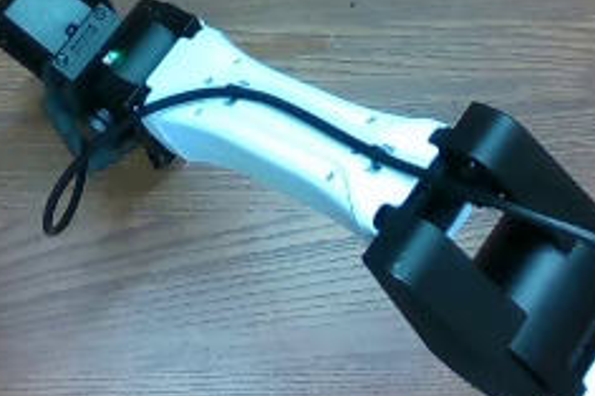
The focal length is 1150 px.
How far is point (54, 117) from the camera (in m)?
0.812
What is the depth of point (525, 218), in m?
0.539
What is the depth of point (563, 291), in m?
0.517
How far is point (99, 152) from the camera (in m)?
0.814
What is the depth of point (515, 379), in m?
0.503
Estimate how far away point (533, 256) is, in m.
0.525
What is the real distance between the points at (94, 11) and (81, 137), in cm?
14.2
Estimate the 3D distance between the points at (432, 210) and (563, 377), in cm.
9.6
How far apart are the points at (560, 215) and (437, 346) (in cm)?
8.5
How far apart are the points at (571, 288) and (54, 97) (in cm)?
41.3
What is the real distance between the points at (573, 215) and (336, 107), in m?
0.119
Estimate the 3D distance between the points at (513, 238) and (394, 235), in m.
0.076
